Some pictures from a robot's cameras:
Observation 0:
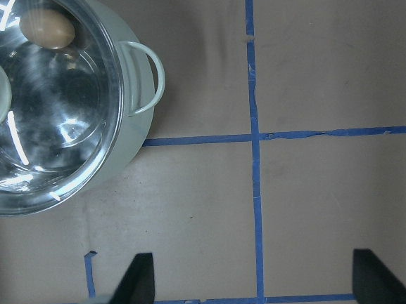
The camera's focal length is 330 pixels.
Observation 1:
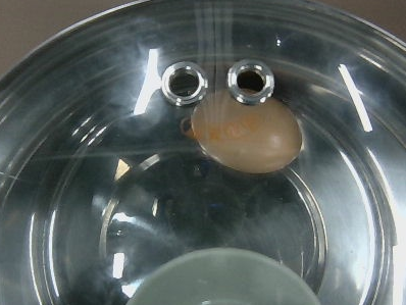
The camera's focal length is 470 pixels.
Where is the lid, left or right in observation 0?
left

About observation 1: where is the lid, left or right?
left

